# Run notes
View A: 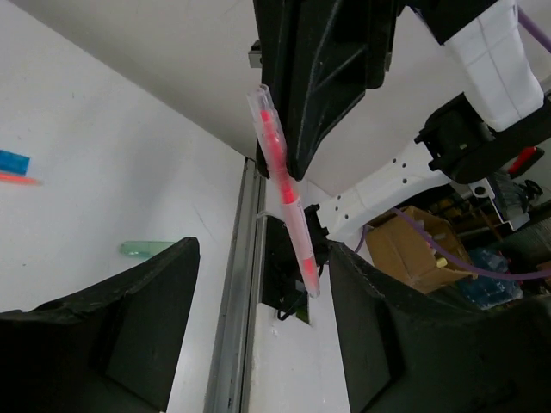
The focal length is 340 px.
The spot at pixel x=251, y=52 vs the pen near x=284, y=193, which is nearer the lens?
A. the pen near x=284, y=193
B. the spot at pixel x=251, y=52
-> A
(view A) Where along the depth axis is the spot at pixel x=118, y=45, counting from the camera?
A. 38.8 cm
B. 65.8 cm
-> B
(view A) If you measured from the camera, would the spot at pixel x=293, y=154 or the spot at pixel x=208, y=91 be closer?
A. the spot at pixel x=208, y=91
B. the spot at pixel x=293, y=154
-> B
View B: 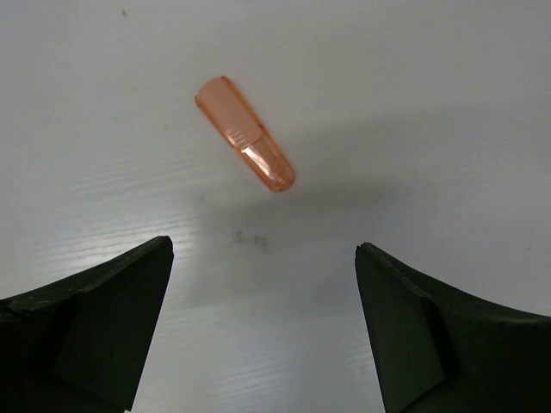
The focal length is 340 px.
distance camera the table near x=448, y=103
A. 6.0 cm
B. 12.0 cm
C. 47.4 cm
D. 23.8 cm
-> D
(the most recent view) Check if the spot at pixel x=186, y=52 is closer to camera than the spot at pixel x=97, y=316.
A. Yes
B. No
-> B
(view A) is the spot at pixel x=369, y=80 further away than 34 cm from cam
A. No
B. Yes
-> A
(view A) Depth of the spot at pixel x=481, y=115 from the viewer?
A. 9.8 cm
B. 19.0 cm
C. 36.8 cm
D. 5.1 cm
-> C
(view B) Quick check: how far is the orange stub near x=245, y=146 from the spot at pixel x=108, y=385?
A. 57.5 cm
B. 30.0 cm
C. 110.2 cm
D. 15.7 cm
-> D
